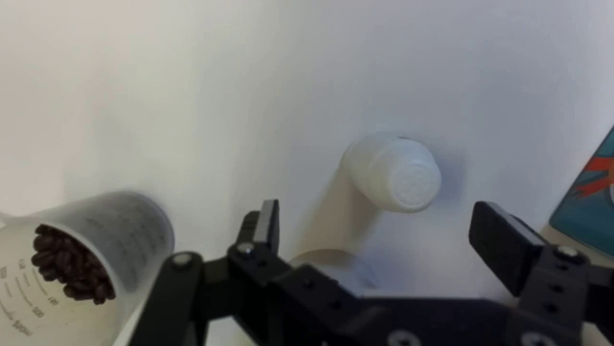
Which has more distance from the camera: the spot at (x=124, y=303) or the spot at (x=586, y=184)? The spot at (x=586, y=184).
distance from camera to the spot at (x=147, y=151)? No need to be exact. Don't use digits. Twenty-three centimetres.
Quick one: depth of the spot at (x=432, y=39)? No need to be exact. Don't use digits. Twenty-one centimetres.
